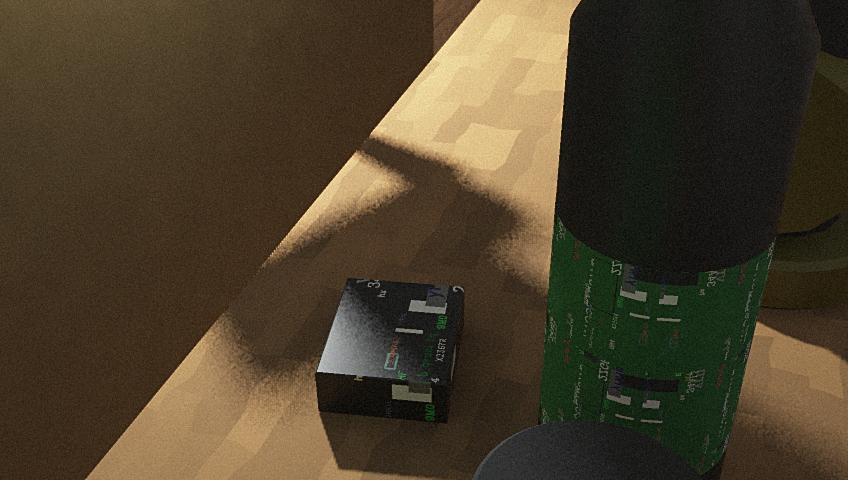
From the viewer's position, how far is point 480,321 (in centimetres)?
58.8

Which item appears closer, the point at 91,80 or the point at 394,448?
the point at 394,448

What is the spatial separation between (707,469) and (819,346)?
17.0 centimetres

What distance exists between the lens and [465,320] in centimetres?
58.9

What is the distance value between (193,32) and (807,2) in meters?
0.77

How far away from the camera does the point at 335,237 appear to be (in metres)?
0.66

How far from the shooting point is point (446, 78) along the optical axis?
0.86m

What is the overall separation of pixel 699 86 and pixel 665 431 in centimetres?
15.7

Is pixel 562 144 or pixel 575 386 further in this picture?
pixel 575 386

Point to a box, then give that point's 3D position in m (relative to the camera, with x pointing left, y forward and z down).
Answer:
(392, 351), at (0.017, 0.524, 0.059)

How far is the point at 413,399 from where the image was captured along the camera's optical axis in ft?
1.68

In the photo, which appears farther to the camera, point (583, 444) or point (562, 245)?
point (562, 245)

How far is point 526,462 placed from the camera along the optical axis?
33.6 cm

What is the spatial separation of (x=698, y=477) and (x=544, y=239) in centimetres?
33.8

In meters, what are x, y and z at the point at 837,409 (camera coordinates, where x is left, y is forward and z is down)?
(-0.219, 0.526, 0.090)

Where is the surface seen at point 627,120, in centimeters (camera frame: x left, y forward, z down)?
(-7.0, 34.1, -4.1)

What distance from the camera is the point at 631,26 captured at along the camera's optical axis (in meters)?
0.33

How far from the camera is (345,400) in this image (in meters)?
0.52
